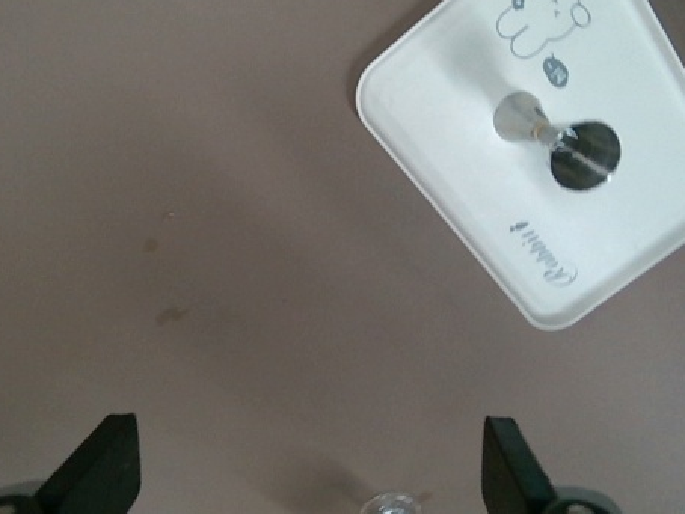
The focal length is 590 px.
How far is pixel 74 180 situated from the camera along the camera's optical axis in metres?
0.451

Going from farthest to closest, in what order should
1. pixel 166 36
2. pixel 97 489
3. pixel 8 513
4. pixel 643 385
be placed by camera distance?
pixel 643 385 > pixel 166 36 > pixel 97 489 > pixel 8 513

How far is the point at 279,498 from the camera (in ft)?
2.037

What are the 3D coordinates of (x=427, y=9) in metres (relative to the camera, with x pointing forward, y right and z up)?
(0.423, 0.063, 0.183)

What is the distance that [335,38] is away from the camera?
1.394 feet

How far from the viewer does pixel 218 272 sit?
0.499m

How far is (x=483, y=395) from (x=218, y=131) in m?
0.363

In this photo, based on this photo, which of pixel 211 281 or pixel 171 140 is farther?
pixel 211 281

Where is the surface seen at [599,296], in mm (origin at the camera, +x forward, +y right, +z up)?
(548, 242, -37)

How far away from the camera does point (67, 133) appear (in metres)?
0.435

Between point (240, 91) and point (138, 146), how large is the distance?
9.0 centimetres

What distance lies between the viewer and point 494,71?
0.447 meters

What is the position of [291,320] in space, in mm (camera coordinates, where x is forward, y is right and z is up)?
(527, -45, -56)

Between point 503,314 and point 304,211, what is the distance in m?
0.214

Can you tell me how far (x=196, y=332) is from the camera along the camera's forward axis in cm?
52.2

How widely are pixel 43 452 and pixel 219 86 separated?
39.1 centimetres

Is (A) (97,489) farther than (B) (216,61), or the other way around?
(B) (216,61)

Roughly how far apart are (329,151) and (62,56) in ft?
0.674

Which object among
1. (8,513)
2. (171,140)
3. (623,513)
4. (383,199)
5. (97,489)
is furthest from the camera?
(623,513)

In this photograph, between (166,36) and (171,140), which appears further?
(171,140)

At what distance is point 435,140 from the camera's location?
1.530 ft

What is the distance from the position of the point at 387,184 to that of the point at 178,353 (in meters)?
0.240

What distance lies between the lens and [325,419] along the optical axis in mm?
581
